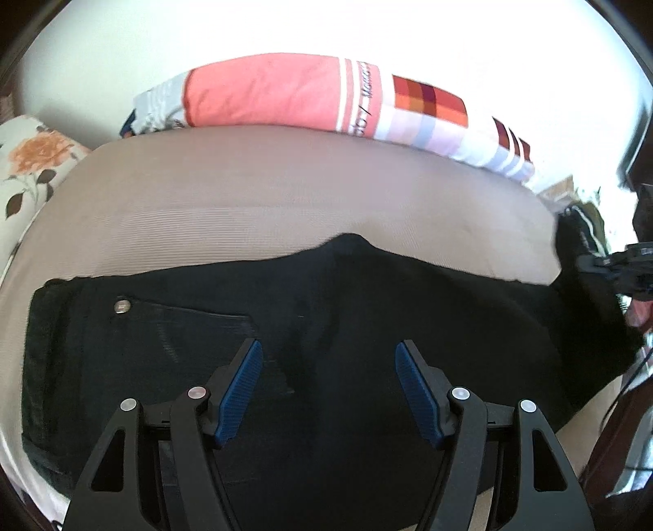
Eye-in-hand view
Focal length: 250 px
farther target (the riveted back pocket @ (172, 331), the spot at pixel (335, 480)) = The riveted back pocket @ (172, 331)
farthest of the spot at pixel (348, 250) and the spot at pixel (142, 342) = The spot at pixel (348, 250)
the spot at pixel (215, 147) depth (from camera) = 0.338 metres
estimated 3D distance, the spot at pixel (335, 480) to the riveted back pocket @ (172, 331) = 0.138 metres
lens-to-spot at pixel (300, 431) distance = 0.129 metres
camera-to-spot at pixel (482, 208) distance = 0.371 metres
